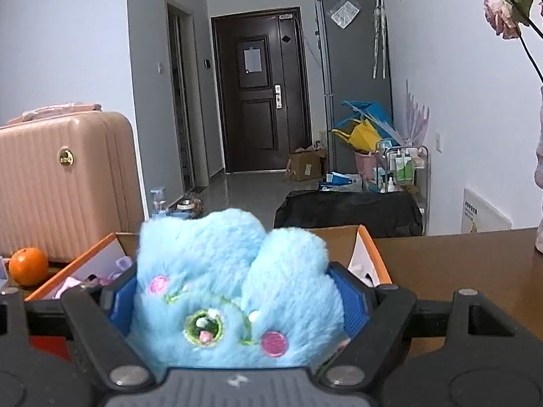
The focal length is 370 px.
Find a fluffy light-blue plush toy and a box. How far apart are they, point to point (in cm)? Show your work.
Fluffy light-blue plush toy: at (228, 294), depth ≈ 10.9 cm
Box: at (305, 164), depth ≈ 421.2 cm
Offset in the image plane ≈ 80.1 cm
Depth offset = 421.2 − 10.9 = 410.3 cm
Total distance = √(offset in the image plane² + depth offset²) = √(80.1² + 410.3²) = 418.0 cm
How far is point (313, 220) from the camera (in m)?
1.21
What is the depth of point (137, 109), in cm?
276.8
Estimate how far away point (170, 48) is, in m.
3.50
